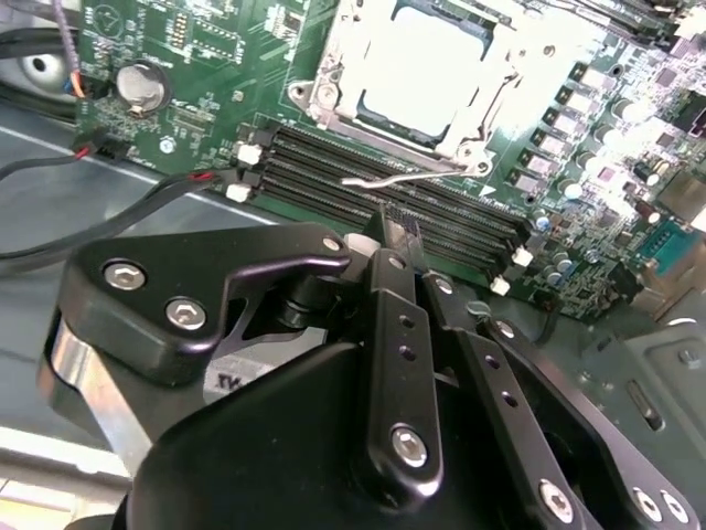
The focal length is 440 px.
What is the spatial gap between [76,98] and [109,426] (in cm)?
19.0

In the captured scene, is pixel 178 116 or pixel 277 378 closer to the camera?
pixel 277 378

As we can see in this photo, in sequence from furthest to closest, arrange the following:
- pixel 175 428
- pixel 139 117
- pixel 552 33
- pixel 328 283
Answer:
pixel 139 117 → pixel 552 33 → pixel 328 283 → pixel 175 428

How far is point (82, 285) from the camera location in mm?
69

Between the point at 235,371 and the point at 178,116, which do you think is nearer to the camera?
the point at 235,371

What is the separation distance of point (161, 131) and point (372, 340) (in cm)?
17.4

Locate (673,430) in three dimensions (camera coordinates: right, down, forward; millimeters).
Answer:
(128, 67, 172)

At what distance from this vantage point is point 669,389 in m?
0.181

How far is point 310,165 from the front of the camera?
0.688 ft

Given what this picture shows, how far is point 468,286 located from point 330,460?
0.198 meters

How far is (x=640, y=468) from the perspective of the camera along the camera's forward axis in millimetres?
85

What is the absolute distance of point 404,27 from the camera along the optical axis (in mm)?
173

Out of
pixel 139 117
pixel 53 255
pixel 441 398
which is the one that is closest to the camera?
pixel 441 398

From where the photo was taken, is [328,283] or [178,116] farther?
[178,116]

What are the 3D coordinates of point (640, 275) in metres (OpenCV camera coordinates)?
(0.156, 0.007, 0.233)

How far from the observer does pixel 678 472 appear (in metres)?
0.164

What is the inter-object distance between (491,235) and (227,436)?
192 mm

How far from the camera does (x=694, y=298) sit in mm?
209

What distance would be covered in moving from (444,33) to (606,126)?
0.087 metres

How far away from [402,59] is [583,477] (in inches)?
6.29

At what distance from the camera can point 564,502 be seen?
6.5 cm

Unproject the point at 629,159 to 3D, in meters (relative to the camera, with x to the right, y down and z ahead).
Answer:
(0.133, -0.049, 0.207)

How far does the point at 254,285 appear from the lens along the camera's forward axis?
0.094 meters
